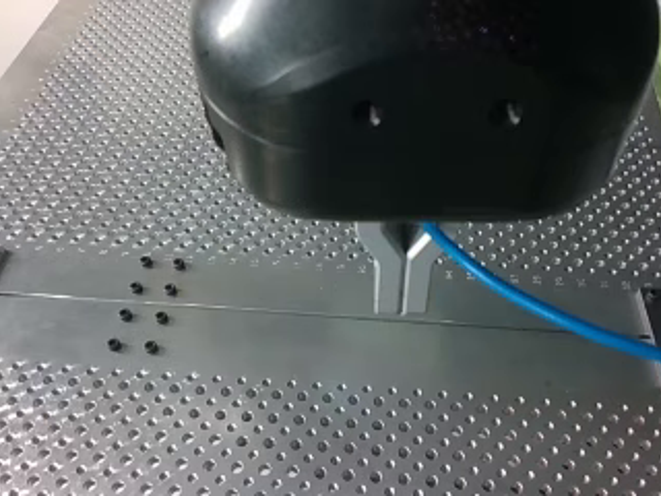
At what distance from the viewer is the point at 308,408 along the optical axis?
18.94 inches

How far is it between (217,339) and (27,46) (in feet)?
1.77

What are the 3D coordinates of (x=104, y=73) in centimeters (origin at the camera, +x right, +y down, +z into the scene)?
(-27.6, -21.3, 79.1)

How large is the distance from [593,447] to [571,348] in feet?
0.29

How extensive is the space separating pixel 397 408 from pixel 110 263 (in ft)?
0.96

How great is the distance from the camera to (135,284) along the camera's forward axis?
564 millimetres

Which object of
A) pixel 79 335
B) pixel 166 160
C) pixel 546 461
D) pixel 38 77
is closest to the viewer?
pixel 546 461

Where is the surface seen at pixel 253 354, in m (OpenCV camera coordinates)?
(-0.063, 0.087, 0.515)

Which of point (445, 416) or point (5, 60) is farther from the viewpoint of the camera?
point (5, 60)

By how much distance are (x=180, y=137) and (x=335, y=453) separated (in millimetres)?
408

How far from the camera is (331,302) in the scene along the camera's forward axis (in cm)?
54.9

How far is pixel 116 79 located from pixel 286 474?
54.6 centimetres

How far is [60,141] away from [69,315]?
0.803 ft

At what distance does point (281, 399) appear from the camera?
48.6 centimetres

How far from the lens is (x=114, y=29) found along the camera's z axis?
85.9cm

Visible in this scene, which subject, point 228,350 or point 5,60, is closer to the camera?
point 228,350

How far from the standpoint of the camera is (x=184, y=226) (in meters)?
0.61

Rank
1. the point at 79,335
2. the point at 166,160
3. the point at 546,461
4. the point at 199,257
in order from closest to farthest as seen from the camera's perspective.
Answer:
the point at 546,461 → the point at 79,335 → the point at 199,257 → the point at 166,160

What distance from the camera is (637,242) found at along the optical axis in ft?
1.95

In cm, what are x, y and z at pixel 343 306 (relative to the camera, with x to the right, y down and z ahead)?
(1.2, 5.2, 54.7)

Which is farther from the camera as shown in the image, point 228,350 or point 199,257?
point 199,257

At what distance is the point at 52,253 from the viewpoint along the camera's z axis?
0.59m

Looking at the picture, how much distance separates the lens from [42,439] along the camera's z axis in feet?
1.54
